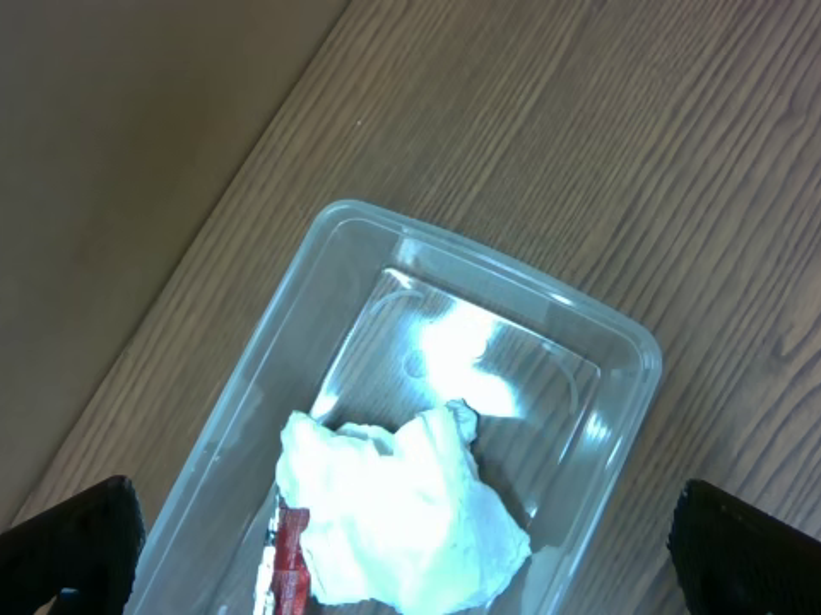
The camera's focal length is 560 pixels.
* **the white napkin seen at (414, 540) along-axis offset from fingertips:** 6.2 inches
